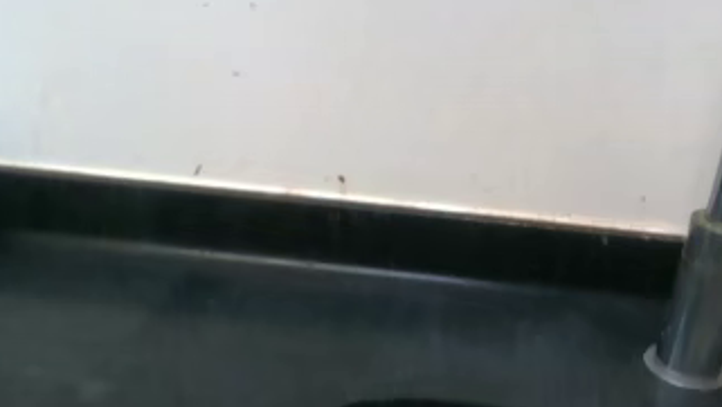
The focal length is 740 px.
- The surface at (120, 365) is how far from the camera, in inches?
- 15.6 inches
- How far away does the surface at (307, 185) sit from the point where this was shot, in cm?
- 50.3 centimetres
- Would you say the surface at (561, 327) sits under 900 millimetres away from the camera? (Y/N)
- Y
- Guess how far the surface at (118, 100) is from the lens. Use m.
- 0.506 metres
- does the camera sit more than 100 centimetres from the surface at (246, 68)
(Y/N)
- N
